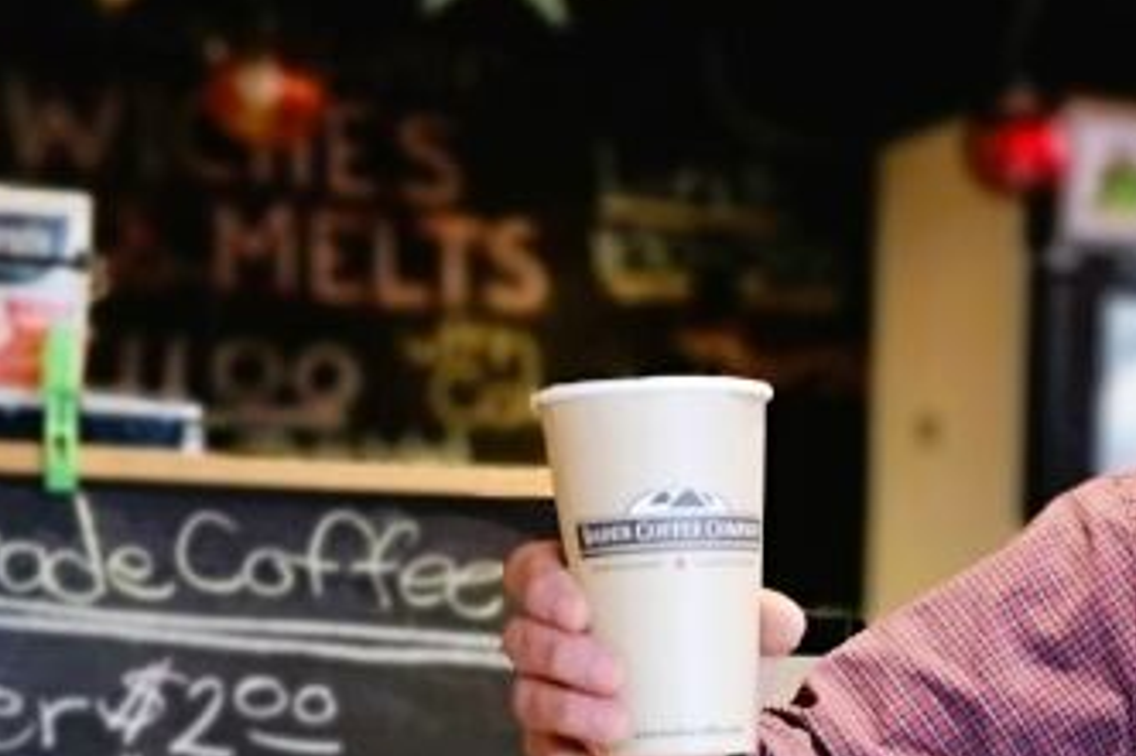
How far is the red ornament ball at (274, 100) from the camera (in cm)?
460.2
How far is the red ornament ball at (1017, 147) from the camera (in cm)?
490.2
